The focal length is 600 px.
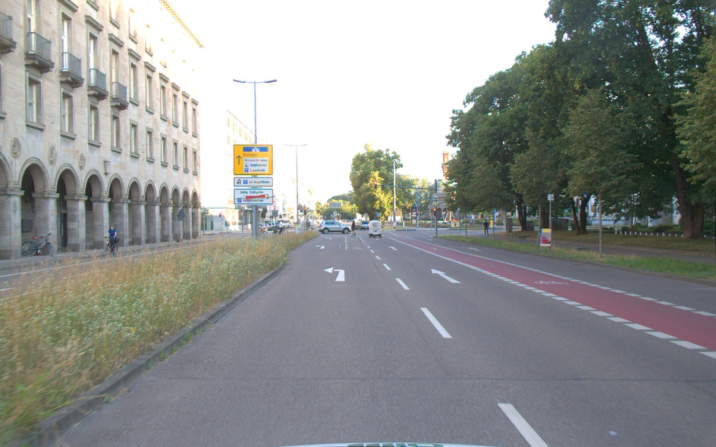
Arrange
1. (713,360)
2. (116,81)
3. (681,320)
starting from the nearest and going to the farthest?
(713,360) < (681,320) < (116,81)

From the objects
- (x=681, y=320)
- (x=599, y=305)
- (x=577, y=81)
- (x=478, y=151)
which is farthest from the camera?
(x=478, y=151)

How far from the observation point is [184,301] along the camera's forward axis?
8.23 m

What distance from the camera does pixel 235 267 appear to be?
13.0 meters

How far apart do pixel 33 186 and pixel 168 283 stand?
3215 centimetres

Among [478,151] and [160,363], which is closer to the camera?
[160,363]

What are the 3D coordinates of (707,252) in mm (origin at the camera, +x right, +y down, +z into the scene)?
(14636, 1327, 25601)

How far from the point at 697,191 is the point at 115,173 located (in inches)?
1408

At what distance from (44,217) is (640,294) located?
1180 inches

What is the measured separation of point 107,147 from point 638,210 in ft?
109

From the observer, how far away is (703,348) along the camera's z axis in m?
7.51

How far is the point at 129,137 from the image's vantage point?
44.2m

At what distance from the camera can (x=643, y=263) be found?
20.9 metres

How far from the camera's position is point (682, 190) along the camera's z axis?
32.3 m

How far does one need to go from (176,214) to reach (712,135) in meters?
49.6

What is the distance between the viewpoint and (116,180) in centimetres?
4245

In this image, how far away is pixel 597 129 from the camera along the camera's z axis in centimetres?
2579

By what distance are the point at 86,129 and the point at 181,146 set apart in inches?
834

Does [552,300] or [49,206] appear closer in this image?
[552,300]

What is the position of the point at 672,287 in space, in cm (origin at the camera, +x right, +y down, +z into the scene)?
(761, 159, 1484)

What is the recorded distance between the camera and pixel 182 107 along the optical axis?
5894cm

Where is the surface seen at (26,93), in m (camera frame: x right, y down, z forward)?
(-16.75, -5.98, 29.91)
